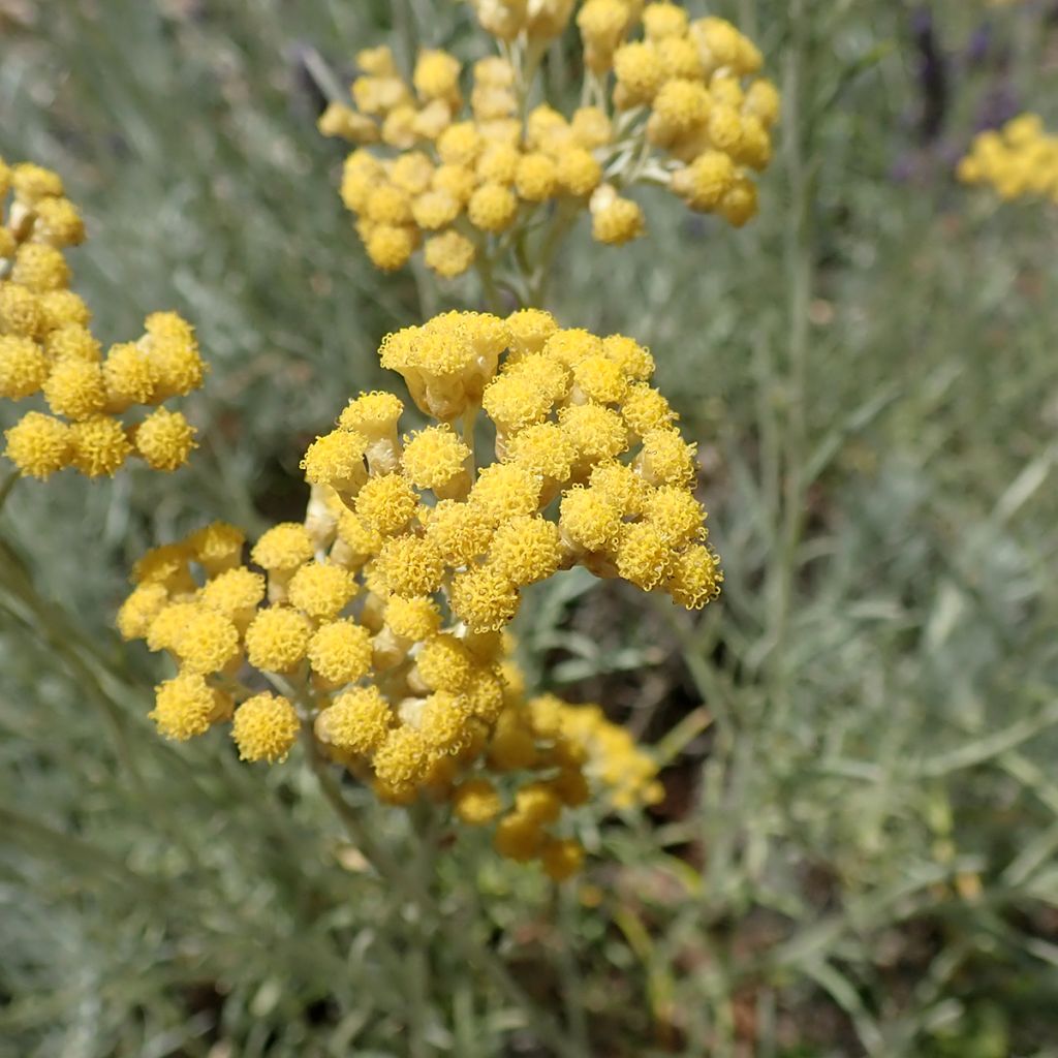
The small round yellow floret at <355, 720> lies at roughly 10 cm from the camera.
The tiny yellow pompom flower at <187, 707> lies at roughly 10 cm from the camera.
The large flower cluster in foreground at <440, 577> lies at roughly 9 cm from the camera.
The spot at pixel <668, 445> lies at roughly 10 cm from the camera.
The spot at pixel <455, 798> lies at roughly 11 cm from the camera.
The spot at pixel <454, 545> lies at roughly 9 cm from the camera.
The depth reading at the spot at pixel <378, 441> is 10 cm.
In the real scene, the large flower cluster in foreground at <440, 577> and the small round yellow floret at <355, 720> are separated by 1 cm, point to point.
